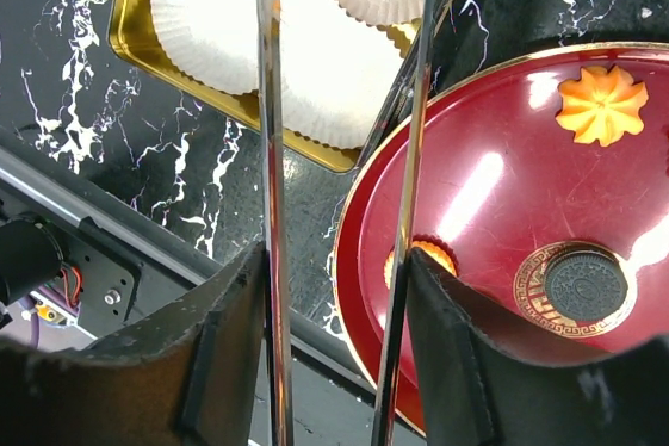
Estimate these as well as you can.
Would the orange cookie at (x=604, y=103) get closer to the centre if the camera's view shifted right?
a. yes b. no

a. yes

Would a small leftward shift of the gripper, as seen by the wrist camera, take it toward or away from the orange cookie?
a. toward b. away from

b. away from

